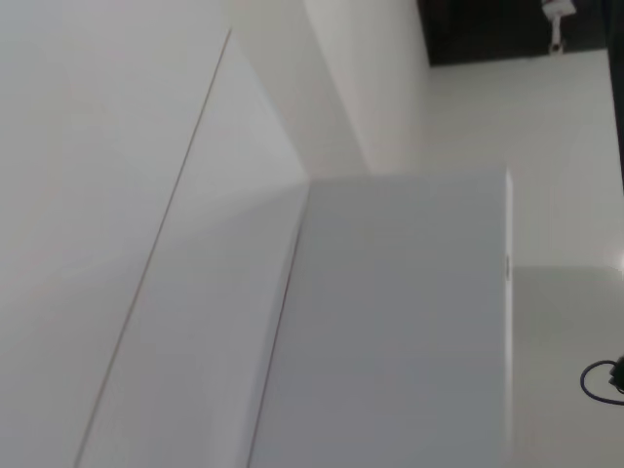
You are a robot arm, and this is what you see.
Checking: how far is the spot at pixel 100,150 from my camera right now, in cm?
I'd estimate 65.2cm.
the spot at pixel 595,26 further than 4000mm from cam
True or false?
False.
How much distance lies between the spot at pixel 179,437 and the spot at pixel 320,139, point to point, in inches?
About 30.1in apart.
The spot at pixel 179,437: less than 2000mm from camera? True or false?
True.
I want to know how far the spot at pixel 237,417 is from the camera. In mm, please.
Looks like 921mm.
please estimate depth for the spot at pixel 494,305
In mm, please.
About 971mm from the camera.
